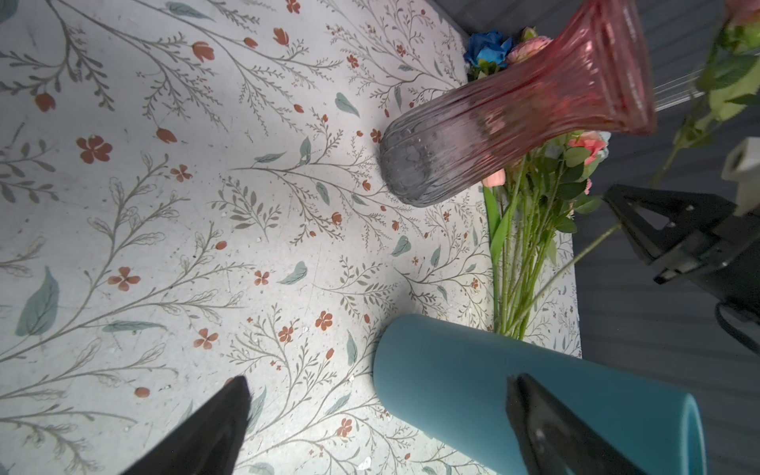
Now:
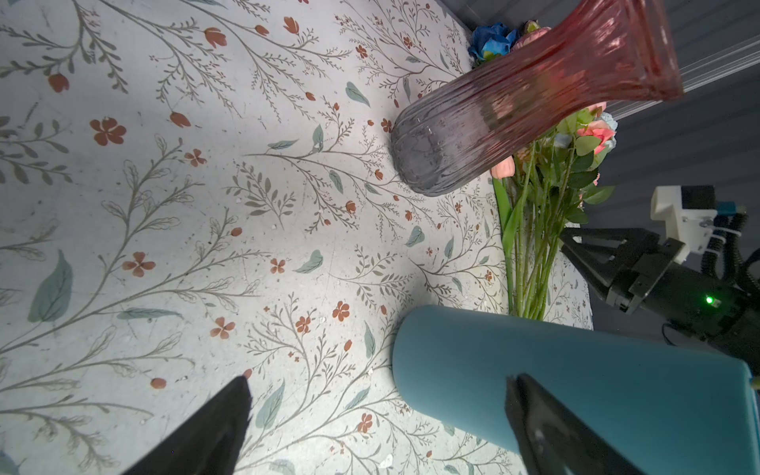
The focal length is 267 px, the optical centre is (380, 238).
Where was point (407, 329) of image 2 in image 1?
[389, 338]
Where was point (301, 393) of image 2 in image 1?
[282, 400]
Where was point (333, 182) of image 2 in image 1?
[319, 194]
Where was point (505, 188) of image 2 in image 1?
[495, 196]
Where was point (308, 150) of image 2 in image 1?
[295, 163]
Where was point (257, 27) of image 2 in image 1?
[245, 40]
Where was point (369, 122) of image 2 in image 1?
[358, 133]
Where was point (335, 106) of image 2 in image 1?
[324, 117]
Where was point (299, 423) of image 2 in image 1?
[279, 428]
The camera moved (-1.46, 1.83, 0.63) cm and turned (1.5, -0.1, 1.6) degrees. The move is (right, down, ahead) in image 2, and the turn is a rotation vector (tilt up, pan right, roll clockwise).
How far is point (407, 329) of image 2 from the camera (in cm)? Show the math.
In image 1: (389, 338)
Lens distortion: small
With the camera's turn undone = (389, 338) rotated by (-1.5, 0.1, -1.6) degrees = (392, 346)
Disparity in y = 346 - 329 = 17 px
Pixels from centre = 346 - 238 = 108 px
Depth = (focal length * move down - pixels from centre * move ahead) / disparity = (267 * 1.83 - 108 * 0.63) / 17 = (488.61 - 68.04) / 17 = 420.57 / 17 = 24.7 cm
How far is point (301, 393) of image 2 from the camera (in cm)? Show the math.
In image 1: (282, 400)
Lens distortion: small, but non-square pixels can throw off triangulation
Depth by eye ≈ 21.1 cm
